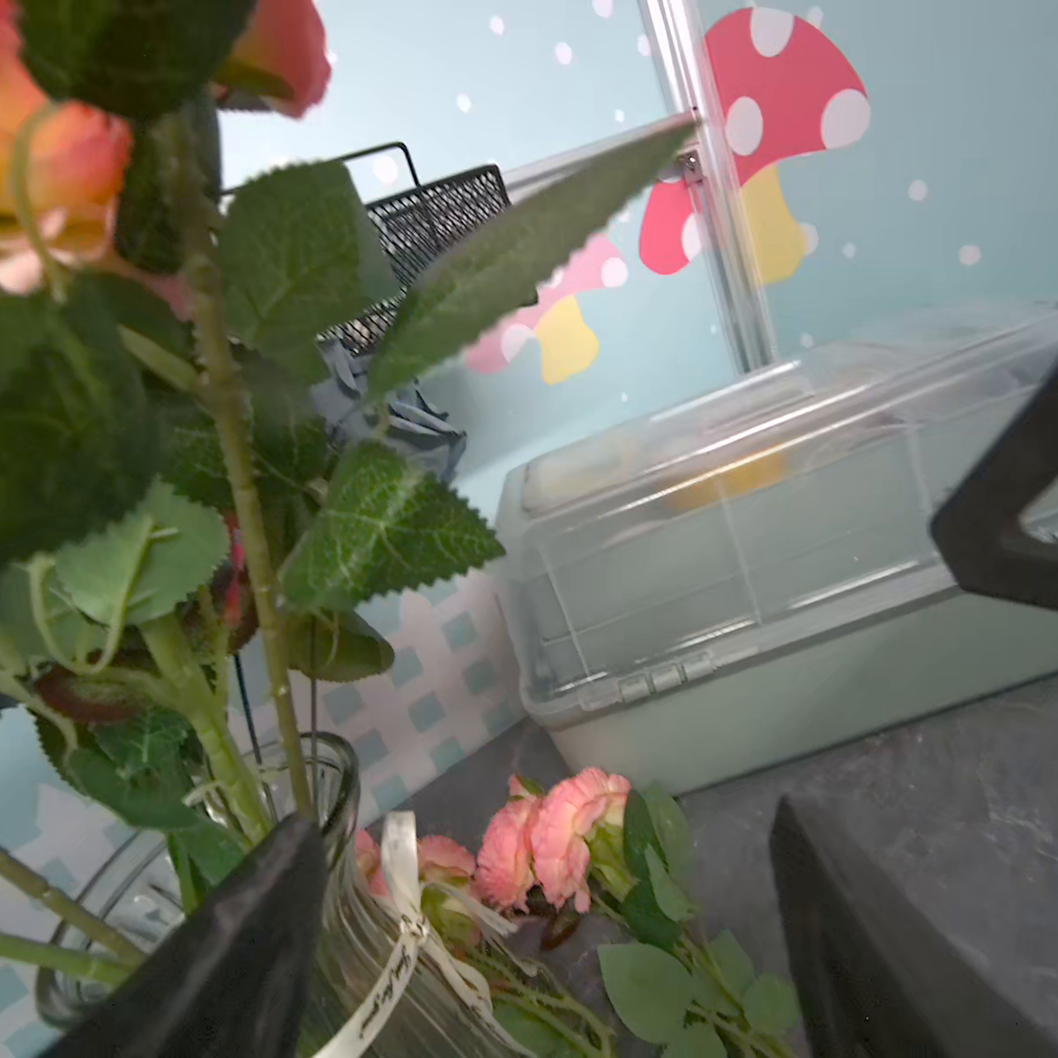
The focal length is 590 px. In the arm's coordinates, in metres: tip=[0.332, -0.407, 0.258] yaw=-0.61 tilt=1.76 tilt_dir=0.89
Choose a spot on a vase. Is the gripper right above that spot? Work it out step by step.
Vase: pixel (363, 953)
Going straight down, the gripper lands: below the image
Gap right in the image ≈ -0.090 m
Gap up in the image ≈ 0.065 m
Image right, in the arm's axes = (cos(yaw), sin(yaw)) = (cos(-0.61), sin(-0.61)) = (0.820, -0.573)
Image up, in the arm's axes = (-sin(yaw), cos(yaw)) = (0.573, 0.820)
Move = gap right × image right + gap up × image up = -0.090 × (0.820, -0.573) + 0.065 × (0.573, 0.820) = (-0.037, 0.105) m
Target = tip + move = (0.332, -0.407) + (-0.037, 0.105) = (0.295, -0.302) m
Length of the move = √((-0.037)² + 0.105²) = 0.111 m
Lined up (within 0.02 m)? 0.111 ≥ 0.02, so no
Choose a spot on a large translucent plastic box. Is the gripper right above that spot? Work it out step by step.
Large translucent plastic box: pixel (716, 538)
Going straight down, the gripper lands: below the image
Gap right in the image ≈ 0.082 m
Gap up in the image ≈ 0.254 m
Image right, in the arm's axes = (cos(yaw), sin(yaw)) = (cos(-0.61), sin(-0.61)) = (0.820, -0.573)
Image up, in the arm's axes = (-sin(yaw), cos(yaw)) = (0.573, 0.820)
Move = gap right × image right + gap up × image up = 0.082 × (0.820, -0.573) + 0.254 × (0.573, 0.820) = (0.213, 0.161) m
Target = tip + move = (0.332, -0.407) + (0.213, 0.161) = (0.545, -0.246) m
Length of the move = √(0.213² + 0.161²) = 0.267 m
Lined up (within 0.02 m)? 0.267 ≥ 0.02, so no
